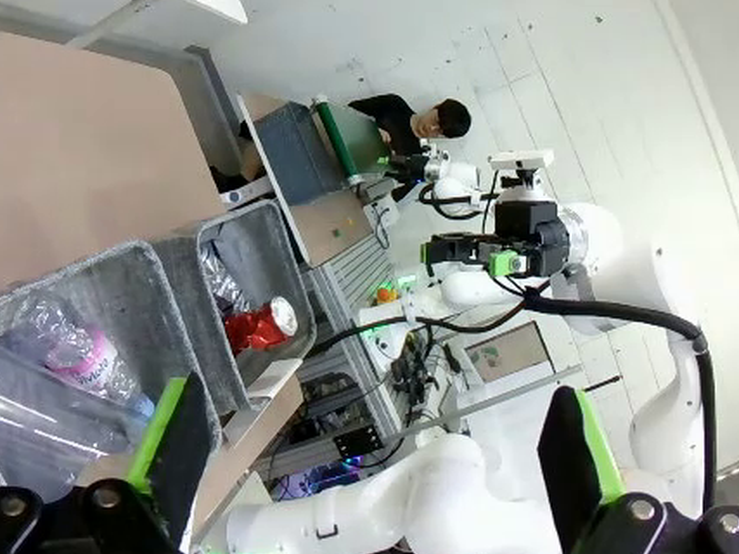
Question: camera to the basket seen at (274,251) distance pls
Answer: 92 centimeters

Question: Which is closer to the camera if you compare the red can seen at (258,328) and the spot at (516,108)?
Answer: the red can seen at (258,328)

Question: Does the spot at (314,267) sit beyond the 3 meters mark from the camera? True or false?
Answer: false

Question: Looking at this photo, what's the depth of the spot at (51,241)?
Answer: 58 centimeters

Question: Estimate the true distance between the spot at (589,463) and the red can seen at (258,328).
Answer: 66 centimeters

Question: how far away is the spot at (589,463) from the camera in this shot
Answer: 11 centimeters

